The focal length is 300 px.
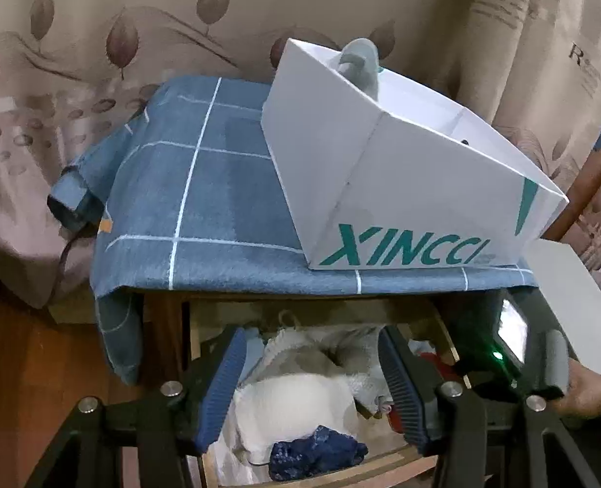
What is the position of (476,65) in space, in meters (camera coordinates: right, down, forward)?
(0.265, -0.276, 0.339)

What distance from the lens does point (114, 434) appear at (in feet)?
0.203

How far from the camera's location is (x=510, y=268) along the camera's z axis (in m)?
0.320

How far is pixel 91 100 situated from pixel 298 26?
14.85 inches

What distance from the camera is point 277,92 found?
30.5cm

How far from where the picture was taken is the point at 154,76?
42.9 centimetres

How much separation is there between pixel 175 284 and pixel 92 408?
115 mm

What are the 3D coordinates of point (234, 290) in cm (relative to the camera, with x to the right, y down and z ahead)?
(-4.3, 3.0, 19.1)

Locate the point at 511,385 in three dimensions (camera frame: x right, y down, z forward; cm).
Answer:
(19.4, 13.0, 20.2)

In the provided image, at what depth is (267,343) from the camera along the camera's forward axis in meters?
0.394

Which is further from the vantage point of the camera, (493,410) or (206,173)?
(206,173)

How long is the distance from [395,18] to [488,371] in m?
0.548

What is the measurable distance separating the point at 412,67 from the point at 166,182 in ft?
1.653

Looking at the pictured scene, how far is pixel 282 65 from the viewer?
290mm

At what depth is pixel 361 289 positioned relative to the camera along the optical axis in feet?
0.735

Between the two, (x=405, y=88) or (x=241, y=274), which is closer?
(x=241, y=274)

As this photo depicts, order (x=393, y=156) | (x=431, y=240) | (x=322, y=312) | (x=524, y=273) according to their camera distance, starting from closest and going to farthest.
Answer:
(x=393, y=156) → (x=431, y=240) → (x=524, y=273) → (x=322, y=312)

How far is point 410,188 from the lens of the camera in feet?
0.592

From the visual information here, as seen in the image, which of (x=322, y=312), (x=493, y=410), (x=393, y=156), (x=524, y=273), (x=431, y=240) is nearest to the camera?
(x=493, y=410)

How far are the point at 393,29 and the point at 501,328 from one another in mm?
503

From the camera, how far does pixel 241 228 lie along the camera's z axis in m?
0.224

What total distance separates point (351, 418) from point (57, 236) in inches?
22.81
